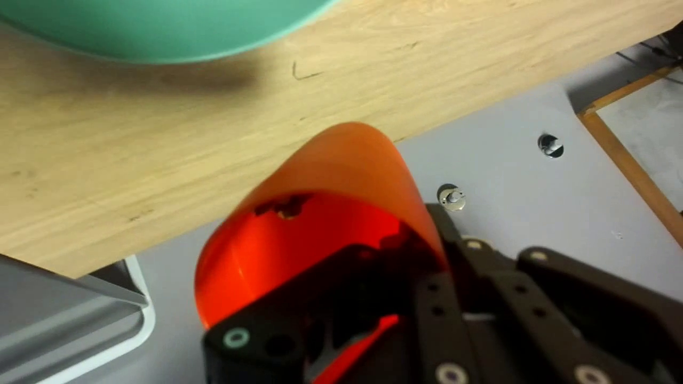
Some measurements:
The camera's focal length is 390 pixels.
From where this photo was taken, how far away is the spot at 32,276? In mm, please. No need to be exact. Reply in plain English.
About 403 mm from the camera.
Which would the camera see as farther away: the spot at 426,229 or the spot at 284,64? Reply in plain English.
Farther: the spot at 284,64
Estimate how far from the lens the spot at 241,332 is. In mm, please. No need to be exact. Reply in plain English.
I'd say 88 mm.
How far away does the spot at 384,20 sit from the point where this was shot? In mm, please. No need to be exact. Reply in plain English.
I'd estimate 330 mm.
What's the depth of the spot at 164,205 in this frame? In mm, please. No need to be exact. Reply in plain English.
It's roughly 420 mm from the lens.
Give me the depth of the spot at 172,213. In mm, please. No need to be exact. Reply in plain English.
445 mm, roughly.
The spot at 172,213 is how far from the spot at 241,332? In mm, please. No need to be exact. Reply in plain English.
It's about 396 mm.
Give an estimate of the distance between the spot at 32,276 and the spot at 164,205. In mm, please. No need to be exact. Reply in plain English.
I get 147 mm.
